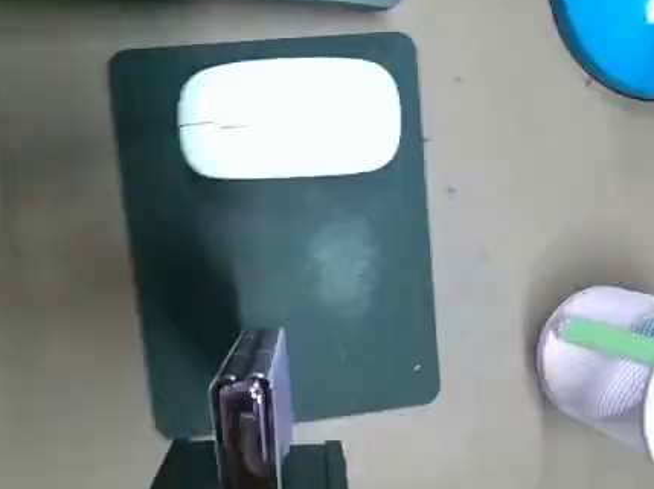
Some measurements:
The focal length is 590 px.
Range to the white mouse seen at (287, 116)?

28.9 cm

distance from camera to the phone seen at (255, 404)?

12.0 cm

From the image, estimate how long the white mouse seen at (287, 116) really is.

11.4 cm

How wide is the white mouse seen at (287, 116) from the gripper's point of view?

5.8 cm

